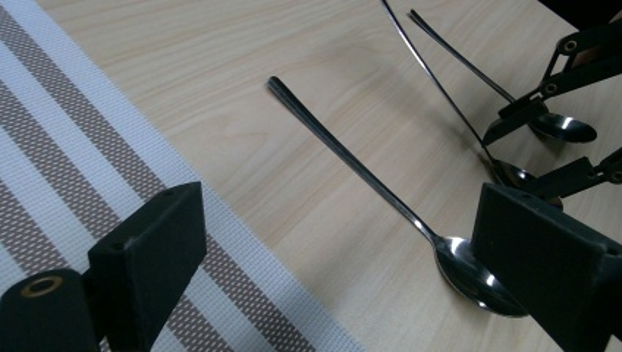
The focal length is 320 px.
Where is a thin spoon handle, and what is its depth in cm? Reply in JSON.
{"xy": [277, 85], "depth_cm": 19.3}
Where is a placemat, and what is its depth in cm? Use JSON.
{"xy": [90, 160], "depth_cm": 14.1}
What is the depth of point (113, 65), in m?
0.169
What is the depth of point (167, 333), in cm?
11.8
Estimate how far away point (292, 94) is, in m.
0.194
